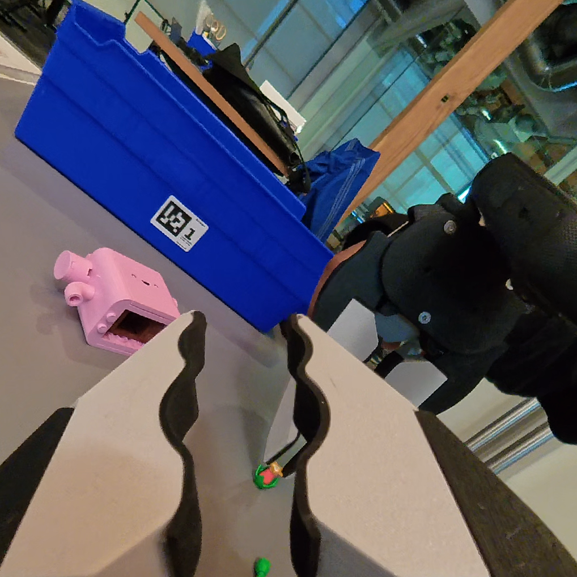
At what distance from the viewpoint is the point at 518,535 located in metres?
0.067

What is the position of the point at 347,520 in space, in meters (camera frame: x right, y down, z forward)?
(0.009, 0.037, 0.068)

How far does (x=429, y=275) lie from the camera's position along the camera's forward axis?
0.224 meters

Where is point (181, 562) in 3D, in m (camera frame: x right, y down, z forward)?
(-0.018, 0.045, 0.067)

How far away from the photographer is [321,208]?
2171mm

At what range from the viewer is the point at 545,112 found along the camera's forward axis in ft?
14.041

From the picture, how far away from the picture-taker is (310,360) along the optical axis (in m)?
0.109

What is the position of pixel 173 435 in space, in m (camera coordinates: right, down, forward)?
(-0.023, 0.029, 0.085)

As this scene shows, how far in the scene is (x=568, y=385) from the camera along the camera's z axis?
1.176 ft

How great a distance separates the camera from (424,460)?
0.081 meters

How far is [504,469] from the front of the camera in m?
2.937

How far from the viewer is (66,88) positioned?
13.41 inches
